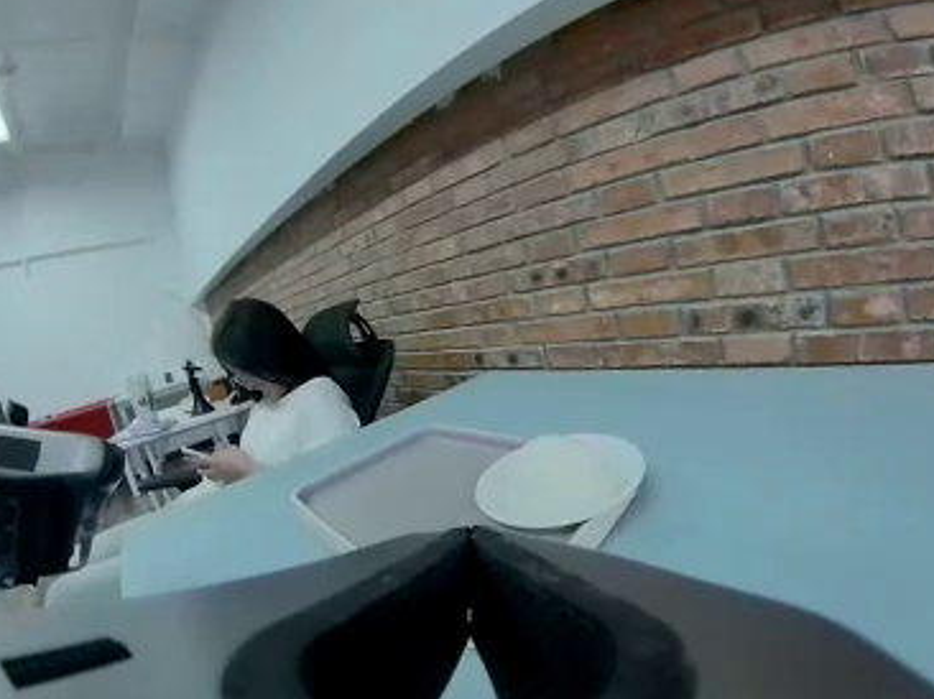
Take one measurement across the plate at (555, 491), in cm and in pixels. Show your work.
Physical size ≈ 16.2 cm
Edge pixels: (475, 490), (645, 473)
Apparent size = √((645 − 475)² + (490 − 473)²) = 171 px
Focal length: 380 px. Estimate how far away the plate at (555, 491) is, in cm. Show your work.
Distance from the camera = focal length × physical size / apparent size = 380 × 16.2 / 171 = 36.0 cm
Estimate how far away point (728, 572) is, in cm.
21.8
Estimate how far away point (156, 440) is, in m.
1.01
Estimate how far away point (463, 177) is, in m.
0.90
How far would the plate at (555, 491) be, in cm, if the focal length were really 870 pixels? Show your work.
Distance from the camera = focal length × physical size / apparent size = 870 × 16.2 / 171 = 82.4 cm
